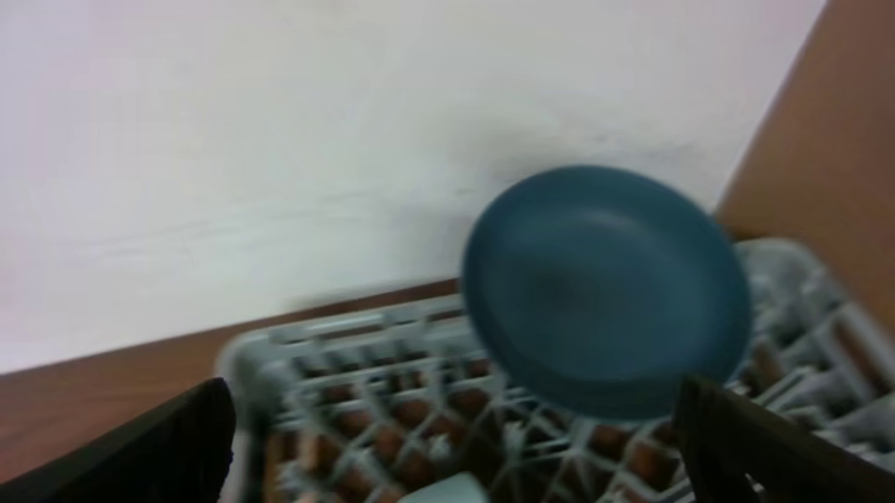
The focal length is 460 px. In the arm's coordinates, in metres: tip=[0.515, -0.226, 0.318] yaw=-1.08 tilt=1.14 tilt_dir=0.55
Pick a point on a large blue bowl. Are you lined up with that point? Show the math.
Large blue bowl: pixel (602, 285)
Going straight down, the gripper lands: below the picture
Gap right in the picture ≈ 0.099 m
Gap up in the picture ≈ 0.177 m
Picture right, in the arm's axes = (cos(yaw), sin(yaw)) = (cos(-1.08), sin(-1.08)) = (0.471, -0.882)
Picture up, in the arm's axes = (-sin(yaw), cos(yaw)) = (0.882, 0.471)
Move = gap right × picture right + gap up × picture up = 0.099 × (0.471, -0.882) + 0.177 × (0.882, 0.471) = (0.203, -0.004) m
Target = tip + move = (0.515, -0.226) + (0.203, -0.004) = (0.718, -0.230) m
Length of the move = √(0.203² + (-0.004)²) = 0.203 m
Lined up (within 0.02 m)? 0.203 ≥ 0.02, so no
